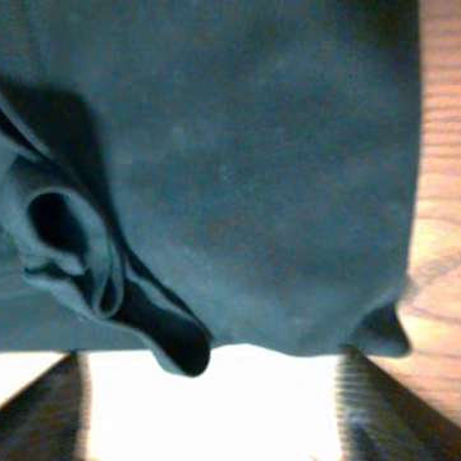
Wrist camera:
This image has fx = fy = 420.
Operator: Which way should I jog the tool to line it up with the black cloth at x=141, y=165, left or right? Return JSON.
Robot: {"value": "left"}
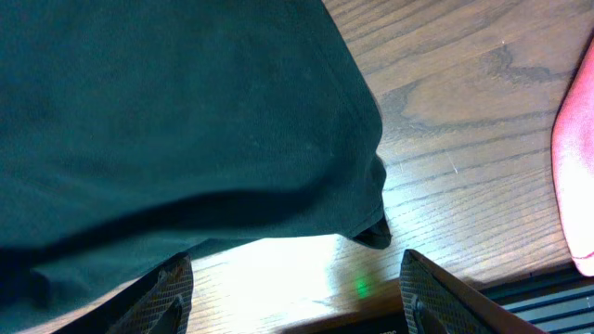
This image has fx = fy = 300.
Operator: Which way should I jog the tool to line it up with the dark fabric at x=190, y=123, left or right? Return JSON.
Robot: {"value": "left"}
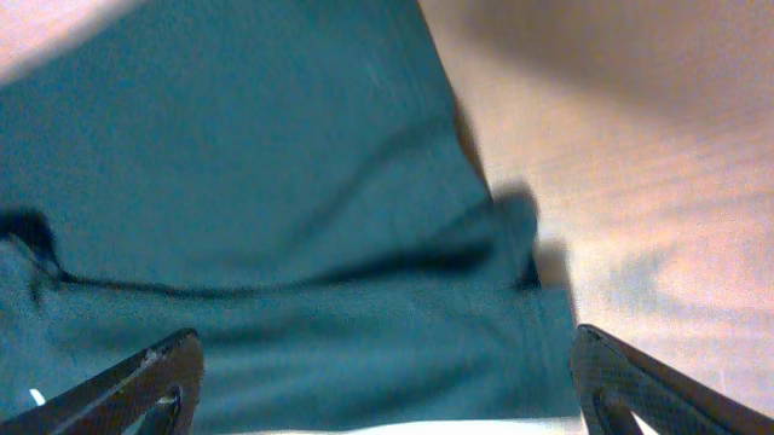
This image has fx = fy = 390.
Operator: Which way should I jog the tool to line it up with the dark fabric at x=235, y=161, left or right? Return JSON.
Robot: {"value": "left"}
